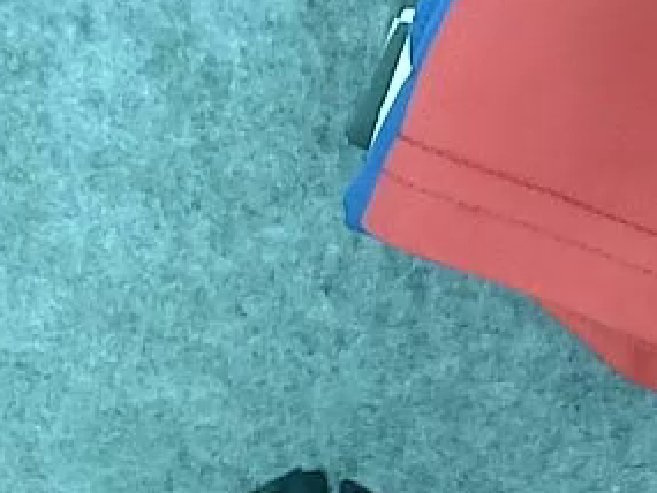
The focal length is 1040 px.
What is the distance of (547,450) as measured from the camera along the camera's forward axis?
0.782 ft

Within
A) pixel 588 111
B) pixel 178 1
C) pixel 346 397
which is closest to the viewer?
pixel 588 111

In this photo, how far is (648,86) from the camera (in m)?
0.17

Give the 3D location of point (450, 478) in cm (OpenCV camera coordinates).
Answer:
(2.9, 5.5, 24.1)

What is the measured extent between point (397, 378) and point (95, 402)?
0.07m

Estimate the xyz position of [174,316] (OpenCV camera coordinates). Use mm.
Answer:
(-34, 16, 232)

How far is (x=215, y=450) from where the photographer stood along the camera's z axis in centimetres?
24.1

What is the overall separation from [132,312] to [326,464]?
5.7cm

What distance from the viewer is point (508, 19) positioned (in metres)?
0.17

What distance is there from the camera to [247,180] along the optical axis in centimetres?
22.3

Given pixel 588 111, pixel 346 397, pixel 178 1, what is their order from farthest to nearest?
pixel 346 397 → pixel 178 1 → pixel 588 111

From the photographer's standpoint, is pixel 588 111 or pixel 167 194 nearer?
pixel 588 111

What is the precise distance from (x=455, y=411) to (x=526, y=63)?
0.09m

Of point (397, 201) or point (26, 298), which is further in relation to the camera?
point (26, 298)

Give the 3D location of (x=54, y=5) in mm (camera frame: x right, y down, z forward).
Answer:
(-54, -47, 216)

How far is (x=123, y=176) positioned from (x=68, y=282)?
27 millimetres

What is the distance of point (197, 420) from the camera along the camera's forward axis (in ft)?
0.78

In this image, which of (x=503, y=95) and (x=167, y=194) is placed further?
(x=167, y=194)

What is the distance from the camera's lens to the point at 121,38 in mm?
217

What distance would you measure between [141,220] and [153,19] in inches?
1.63

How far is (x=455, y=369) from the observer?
23.4 centimetres

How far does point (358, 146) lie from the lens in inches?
8.56

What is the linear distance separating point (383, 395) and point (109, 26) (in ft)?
0.32
